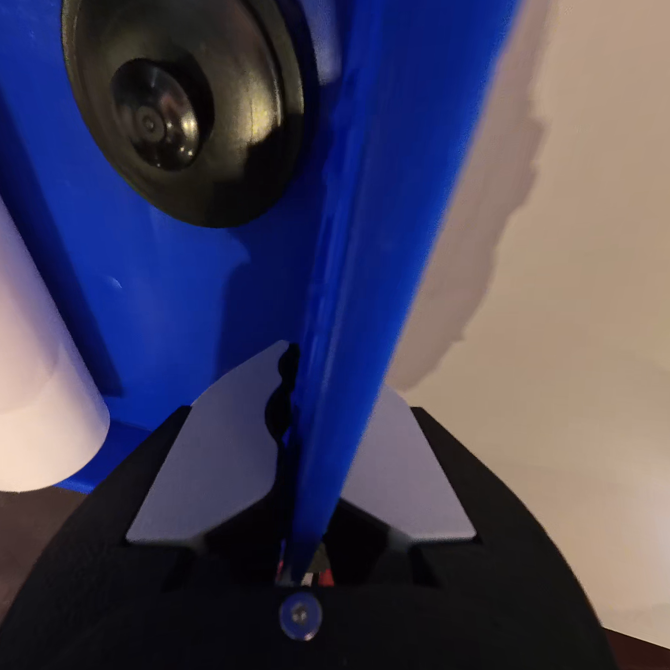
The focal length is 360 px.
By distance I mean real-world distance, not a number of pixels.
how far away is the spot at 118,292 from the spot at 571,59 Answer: 0.174 m
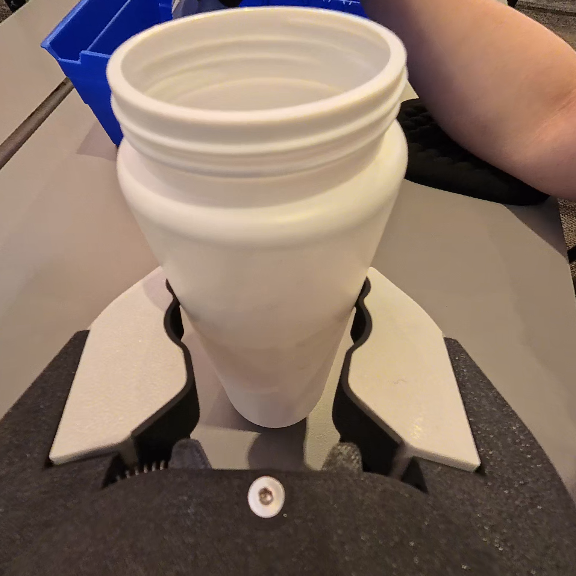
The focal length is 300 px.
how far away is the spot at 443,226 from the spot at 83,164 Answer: 0.384 m
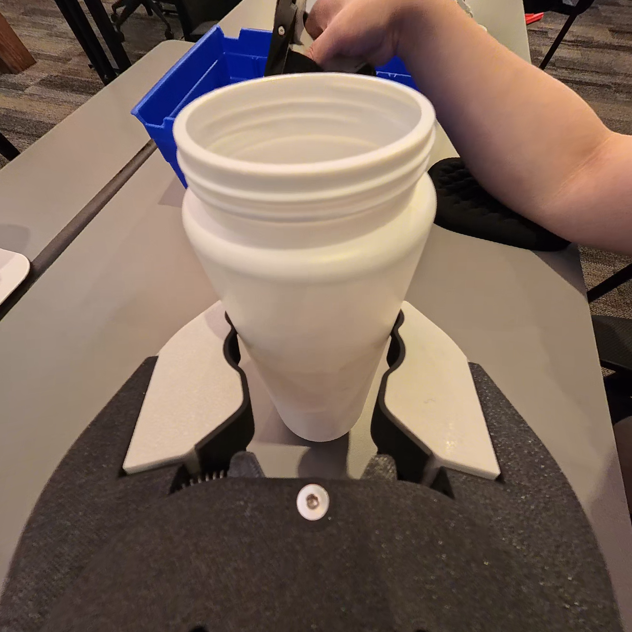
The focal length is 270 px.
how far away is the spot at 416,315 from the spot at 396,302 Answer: 0.032 m
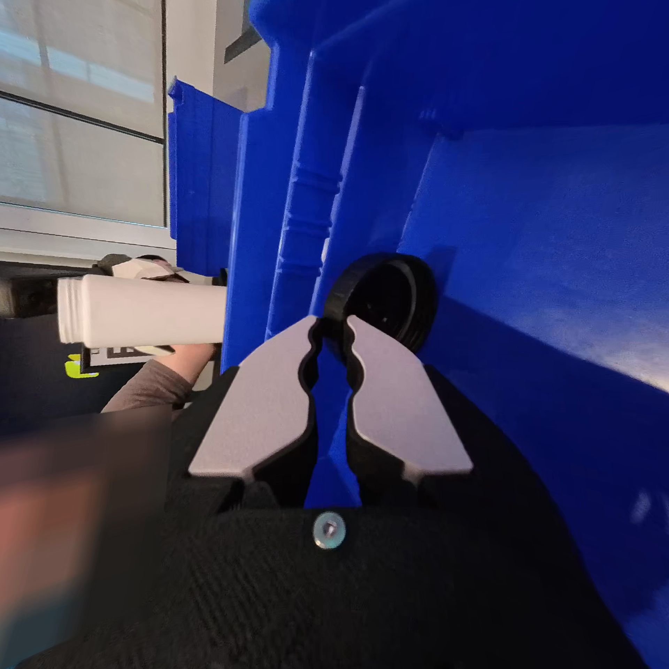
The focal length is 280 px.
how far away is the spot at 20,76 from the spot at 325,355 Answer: 3.233 m
